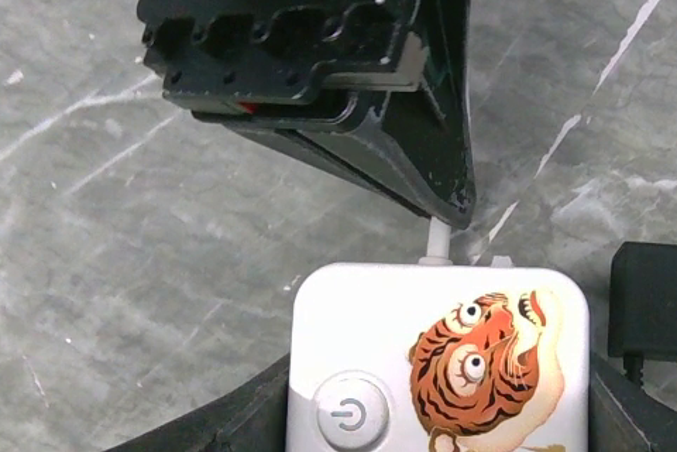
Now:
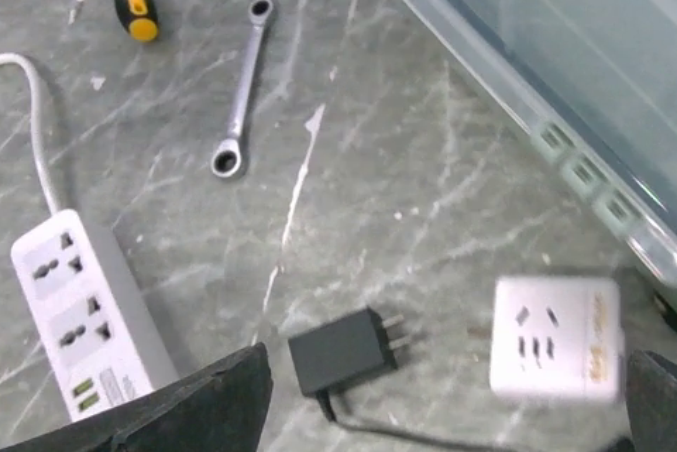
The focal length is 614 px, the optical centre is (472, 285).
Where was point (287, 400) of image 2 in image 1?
hidden
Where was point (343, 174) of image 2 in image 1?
out of view
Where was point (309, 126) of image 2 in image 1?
out of view
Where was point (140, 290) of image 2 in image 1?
hidden
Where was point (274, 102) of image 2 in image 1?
out of view
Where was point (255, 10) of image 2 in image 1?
out of view
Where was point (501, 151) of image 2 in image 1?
out of view
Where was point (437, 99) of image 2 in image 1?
out of view
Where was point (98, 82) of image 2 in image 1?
out of view
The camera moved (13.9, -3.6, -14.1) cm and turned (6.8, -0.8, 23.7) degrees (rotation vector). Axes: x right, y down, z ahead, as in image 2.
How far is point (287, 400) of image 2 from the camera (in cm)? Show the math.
Match in image 1: hidden, so can't triangulate
Estimated depth ≈ 34.8 cm
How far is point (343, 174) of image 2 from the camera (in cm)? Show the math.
Match in image 1: out of view, so can't triangulate
Estimated depth ≈ 38.5 cm
